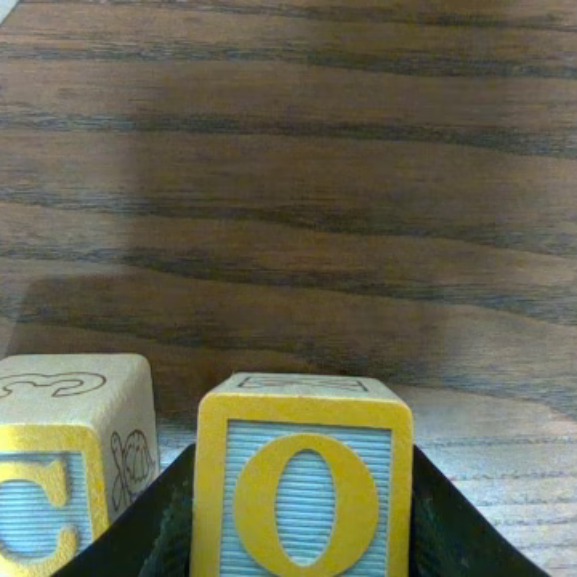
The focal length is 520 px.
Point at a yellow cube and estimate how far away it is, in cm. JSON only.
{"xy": [302, 465], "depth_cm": 7.2}
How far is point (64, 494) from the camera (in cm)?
7.4
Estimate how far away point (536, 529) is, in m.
0.11
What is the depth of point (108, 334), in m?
0.10
